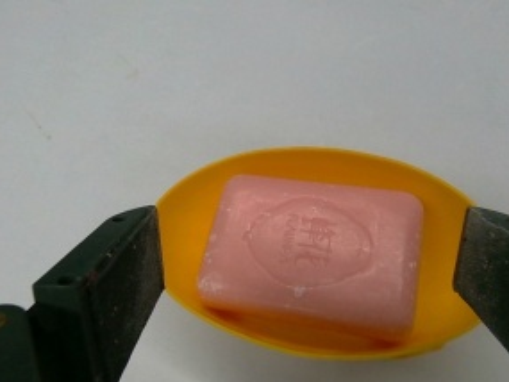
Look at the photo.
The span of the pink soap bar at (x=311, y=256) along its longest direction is 7.4 cm.
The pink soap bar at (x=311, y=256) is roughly 5.0 cm across.
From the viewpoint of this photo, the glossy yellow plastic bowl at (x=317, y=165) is 15.4 cm away.
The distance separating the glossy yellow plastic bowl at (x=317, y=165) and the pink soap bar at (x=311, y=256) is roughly 3.9 cm.
